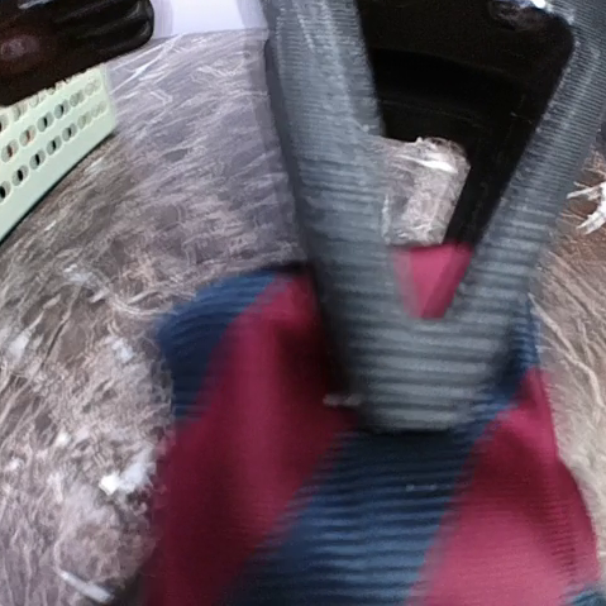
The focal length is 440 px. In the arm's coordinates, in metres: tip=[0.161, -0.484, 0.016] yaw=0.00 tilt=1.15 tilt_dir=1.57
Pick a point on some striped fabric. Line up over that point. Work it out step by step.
Striped fabric: pixel (292, 505)
Where the gripper would land: (352, 534)
Gap right in the picture ≈ -0.007 m
Gap up in the picture ≈ -0.008 m (measured parallel to the ground, though from here the point appears above the landing spot)
Picture right, in the arm's axes = (cos(yaw), sin(yaw)) = (cos(0.00), sin(0.00)) = (1.000, 0.000)
Picture up, in the arm's axes = (-sin(yaw), cos(yaw)) = (0.000, 1.000)
Move = gap right × picture right + gap up × picture up = -0.007 × (1.000, 0.000) + (-0.008) × (0.000, 1.000) = (-0.007, -0.008) m
Target = tip + move = (0.161, -0.484) + (-0.007, -0.008) = (0.154, -0.492) m
Distance to move = √((-0.007)² + (-0.008)²) = 0.011 m
Lined up before the move (within 0.02 m)? 0.011 < 0.02, so yes
